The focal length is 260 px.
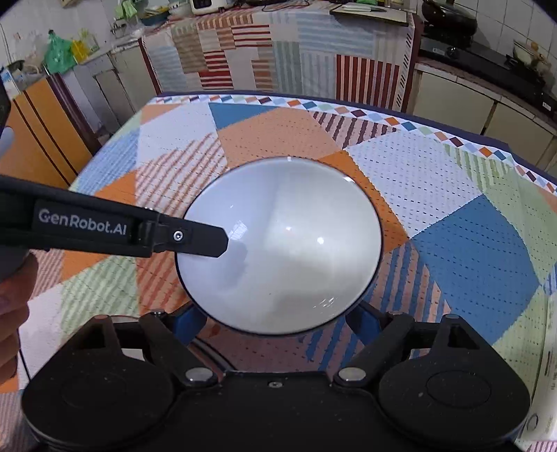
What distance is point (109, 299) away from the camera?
0.215 meters

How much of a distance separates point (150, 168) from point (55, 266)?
18.8 centimetres

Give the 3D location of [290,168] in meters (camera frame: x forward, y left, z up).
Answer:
(0.157, -0.010, 0.046)

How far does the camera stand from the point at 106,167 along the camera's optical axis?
0.328m

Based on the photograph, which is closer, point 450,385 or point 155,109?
point 450,385

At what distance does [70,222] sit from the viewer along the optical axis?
6.4 cm

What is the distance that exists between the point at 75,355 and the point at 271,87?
1.244 metres

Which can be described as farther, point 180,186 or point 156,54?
point 156,54

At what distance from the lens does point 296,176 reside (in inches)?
6.24

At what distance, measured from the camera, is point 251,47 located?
885mm

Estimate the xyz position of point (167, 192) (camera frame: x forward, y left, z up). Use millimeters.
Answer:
(273, 121, 56)

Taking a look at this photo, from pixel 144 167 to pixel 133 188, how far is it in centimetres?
3.8

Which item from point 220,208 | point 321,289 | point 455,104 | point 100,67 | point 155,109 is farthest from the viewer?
point 100,67

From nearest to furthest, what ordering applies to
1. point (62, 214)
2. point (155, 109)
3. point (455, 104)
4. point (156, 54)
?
point (62, 214) → point (155, 109) → point (455, 104) → point (156, 54)

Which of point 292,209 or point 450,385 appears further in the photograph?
point 292,209

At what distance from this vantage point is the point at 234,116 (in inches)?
12.93

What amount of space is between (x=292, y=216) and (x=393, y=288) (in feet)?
0.325

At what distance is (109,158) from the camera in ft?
1.114

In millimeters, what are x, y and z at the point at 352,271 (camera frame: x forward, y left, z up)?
(129, -40, -15)

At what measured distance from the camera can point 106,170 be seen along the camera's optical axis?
32.3 centimetres

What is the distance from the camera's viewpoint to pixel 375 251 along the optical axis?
122mm

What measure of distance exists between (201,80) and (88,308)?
130.9 cm

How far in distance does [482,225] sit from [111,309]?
1.222 feet
